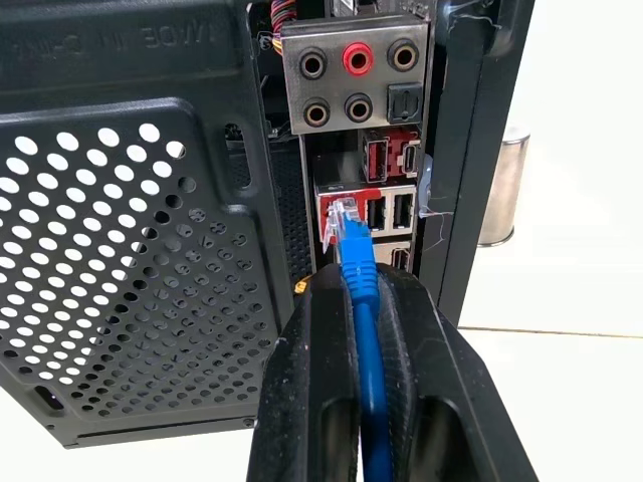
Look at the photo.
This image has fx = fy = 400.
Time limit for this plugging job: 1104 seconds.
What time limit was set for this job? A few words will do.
1104 seconds.
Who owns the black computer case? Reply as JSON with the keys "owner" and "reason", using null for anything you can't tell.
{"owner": null, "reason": "The photo doesn't show who owns the case."}
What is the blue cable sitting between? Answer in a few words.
The black gripper fingers.
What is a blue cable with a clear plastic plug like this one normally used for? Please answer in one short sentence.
It is normally used to connect a computer to a wired network.
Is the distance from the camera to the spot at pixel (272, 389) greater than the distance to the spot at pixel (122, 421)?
No.
